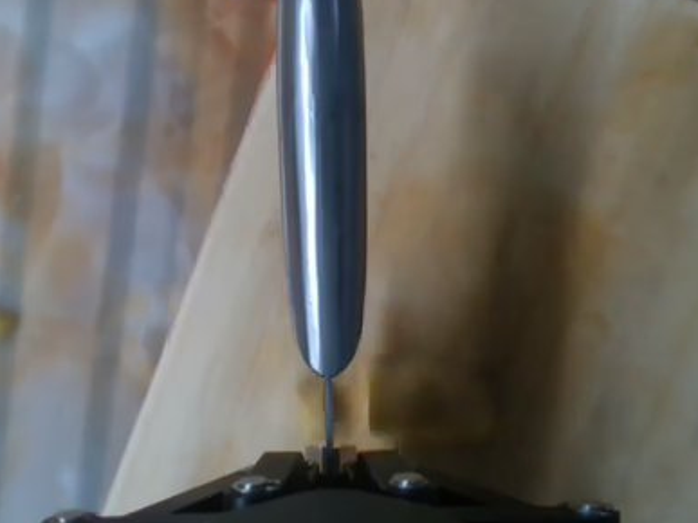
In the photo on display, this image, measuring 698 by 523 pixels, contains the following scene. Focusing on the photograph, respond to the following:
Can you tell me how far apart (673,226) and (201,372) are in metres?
0.182

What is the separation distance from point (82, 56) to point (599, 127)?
194 mm

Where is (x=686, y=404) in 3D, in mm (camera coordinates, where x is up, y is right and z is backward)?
(-53, 126, -308)

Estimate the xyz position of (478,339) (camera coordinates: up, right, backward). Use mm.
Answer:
(-29, 48, -305)

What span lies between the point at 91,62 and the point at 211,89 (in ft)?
0.152

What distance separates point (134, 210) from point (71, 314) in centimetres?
4.8

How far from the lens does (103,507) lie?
325mm

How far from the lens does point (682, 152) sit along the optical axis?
296 mm

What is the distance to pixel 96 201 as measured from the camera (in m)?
0.312

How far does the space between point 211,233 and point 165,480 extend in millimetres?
95

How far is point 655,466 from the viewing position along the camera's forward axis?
31.1 cm

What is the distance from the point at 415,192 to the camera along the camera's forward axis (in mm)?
297

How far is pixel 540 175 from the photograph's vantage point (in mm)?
297

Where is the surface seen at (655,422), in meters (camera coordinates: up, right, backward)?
(-0.060, 0.115, -0.309)

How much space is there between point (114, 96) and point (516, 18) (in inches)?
5.98

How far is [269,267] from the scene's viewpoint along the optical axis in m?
0.299

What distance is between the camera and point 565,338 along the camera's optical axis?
305mm

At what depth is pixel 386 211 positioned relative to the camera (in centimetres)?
29.7
